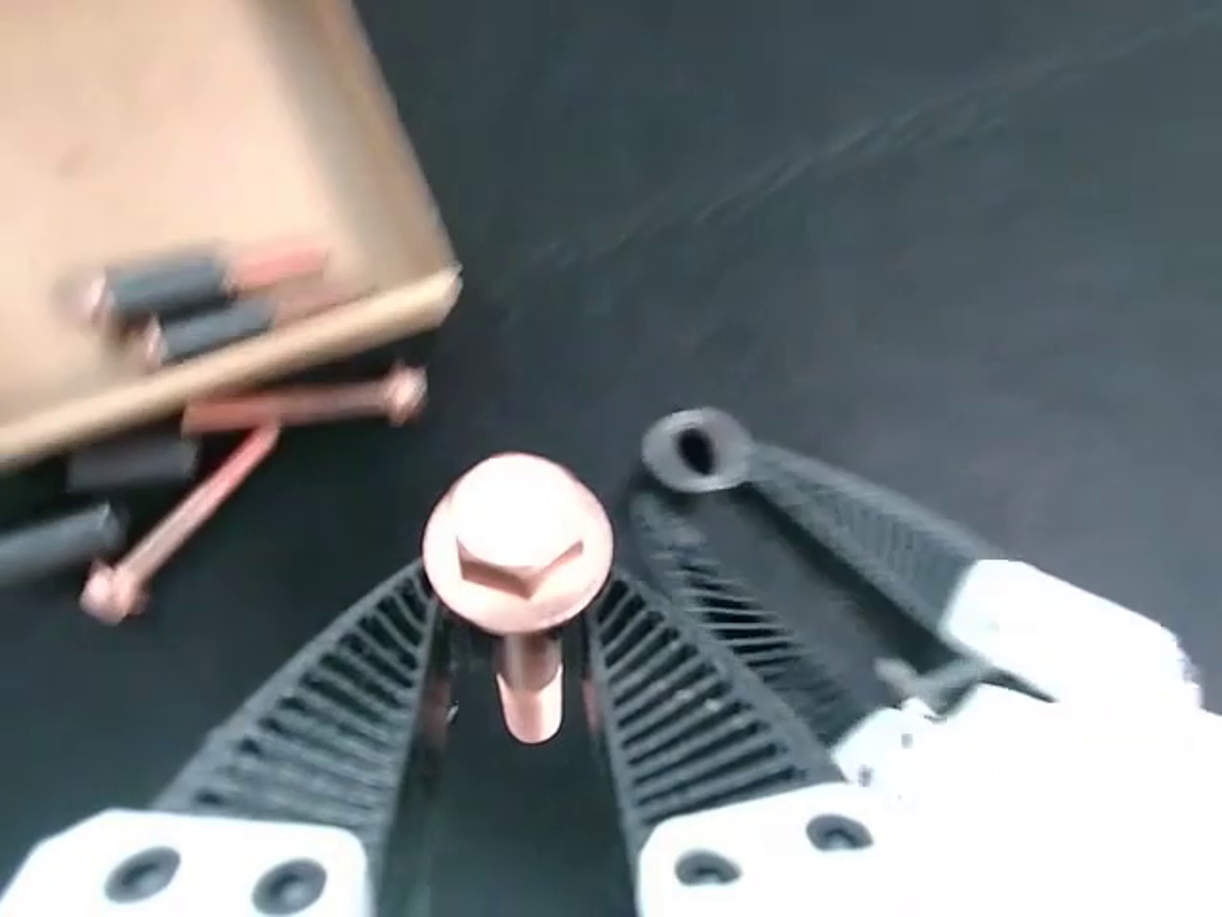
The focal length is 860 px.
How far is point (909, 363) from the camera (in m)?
0.321
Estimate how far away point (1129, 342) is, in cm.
33.3
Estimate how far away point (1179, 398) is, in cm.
33.4
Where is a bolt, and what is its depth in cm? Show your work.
Position in the image: (518, 545)
Edges: (472, 623), (612, 549)
Apparent span = √((612 - 472)² + (623 - 549)²) = 158 px
Actual span ≈ 1.9 cm
Distance = focal length × actual span / apparent span = 860 × 1.9 / 158 = 10.3 cm
